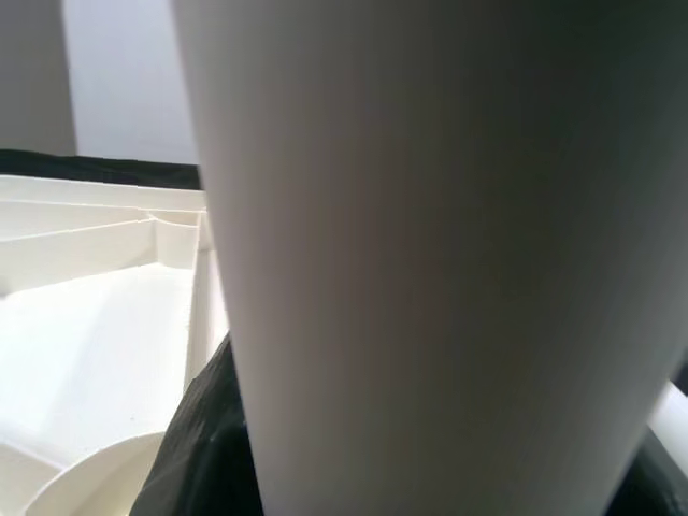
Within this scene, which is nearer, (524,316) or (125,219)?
(524,316)

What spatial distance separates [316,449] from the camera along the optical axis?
6.2 cm

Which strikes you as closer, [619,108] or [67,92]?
[619,108]

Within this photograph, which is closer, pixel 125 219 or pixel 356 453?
pixel 356 453

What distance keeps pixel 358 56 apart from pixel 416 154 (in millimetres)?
11

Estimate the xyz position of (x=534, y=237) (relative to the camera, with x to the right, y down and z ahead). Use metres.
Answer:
(0.020, -0.002, 0.046)

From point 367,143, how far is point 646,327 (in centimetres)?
4.2

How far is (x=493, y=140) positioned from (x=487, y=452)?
0.139ft

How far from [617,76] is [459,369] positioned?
0.035 m

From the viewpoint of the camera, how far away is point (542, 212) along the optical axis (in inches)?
1.75

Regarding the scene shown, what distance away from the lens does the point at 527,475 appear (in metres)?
0.062

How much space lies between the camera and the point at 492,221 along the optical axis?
45mm

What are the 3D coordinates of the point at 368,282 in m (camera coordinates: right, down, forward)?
(0.003, 0.003, 0.049)

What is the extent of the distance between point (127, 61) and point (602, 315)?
1.938 ft

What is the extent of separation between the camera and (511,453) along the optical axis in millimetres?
60

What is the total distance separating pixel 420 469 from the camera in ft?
0.199

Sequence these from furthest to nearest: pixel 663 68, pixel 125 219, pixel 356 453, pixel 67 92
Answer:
1. pixel 67 92
2. pixel 125 219
3. pixel 356 453
4. pixel 663 68

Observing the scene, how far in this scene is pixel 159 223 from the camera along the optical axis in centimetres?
31.8

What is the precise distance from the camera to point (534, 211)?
0.044m

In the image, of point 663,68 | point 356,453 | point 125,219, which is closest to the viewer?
point 663,68

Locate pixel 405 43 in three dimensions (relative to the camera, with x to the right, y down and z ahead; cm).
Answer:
(0.6, -1.9, 4.0)

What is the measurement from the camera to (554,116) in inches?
1.61

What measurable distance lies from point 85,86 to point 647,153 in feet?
2.058
